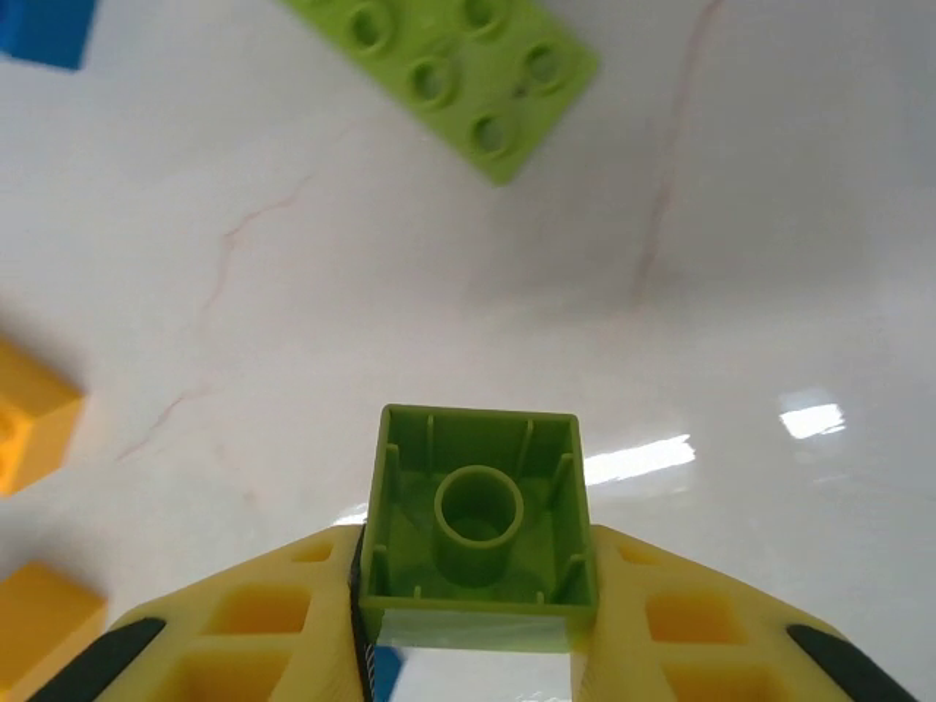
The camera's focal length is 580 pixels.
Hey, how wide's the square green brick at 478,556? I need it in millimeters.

31 millimeters

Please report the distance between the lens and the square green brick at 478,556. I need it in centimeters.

8.1 centimeters

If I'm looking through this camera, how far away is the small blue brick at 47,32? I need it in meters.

0.131 meters

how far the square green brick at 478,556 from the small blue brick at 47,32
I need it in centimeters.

15.0 centimeters

